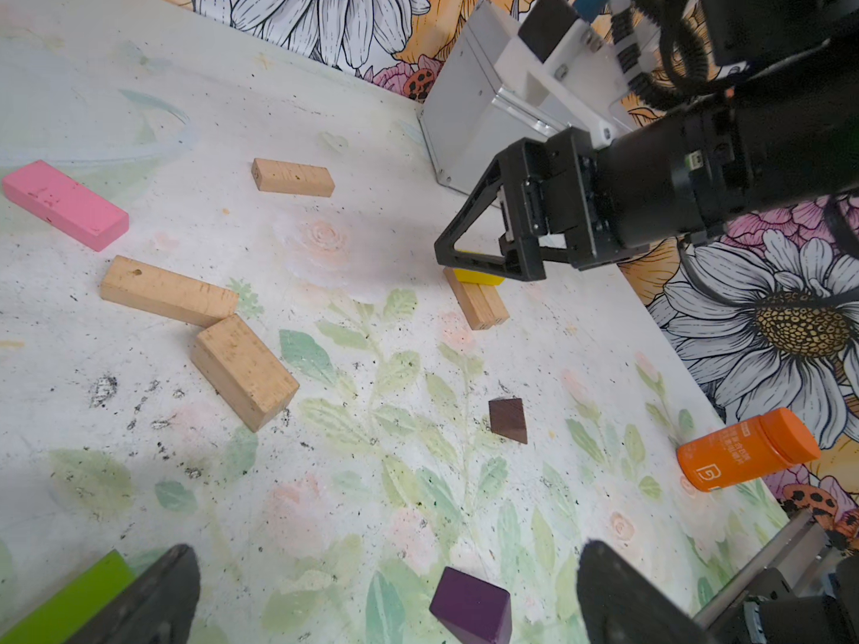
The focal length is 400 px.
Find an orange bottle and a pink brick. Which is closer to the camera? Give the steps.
Orange bottle: at (747, 451), depth ≈ 41.1 cm
Pink brick: at (64, 204), depth ≈ 25.0 cm
Comparison: 25.0 < 41.1
Answer: pink brick
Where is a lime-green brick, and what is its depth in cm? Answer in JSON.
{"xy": [22, 633], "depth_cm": 14.2}
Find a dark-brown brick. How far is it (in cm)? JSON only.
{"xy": [509, 420], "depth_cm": 34.6}
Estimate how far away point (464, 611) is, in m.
0.238
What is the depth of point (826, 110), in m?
0.153
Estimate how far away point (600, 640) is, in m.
0.088
